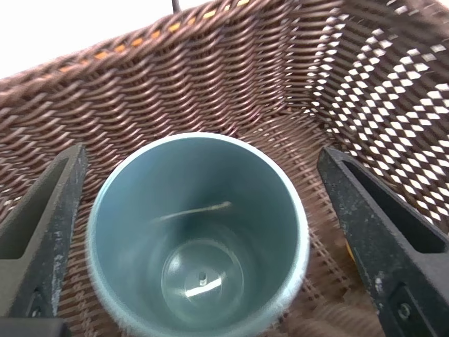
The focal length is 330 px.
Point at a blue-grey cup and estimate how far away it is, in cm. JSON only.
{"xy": [198, 238], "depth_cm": 19.5}
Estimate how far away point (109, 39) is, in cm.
17.4
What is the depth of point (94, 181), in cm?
23.2
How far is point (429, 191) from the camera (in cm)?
18.5
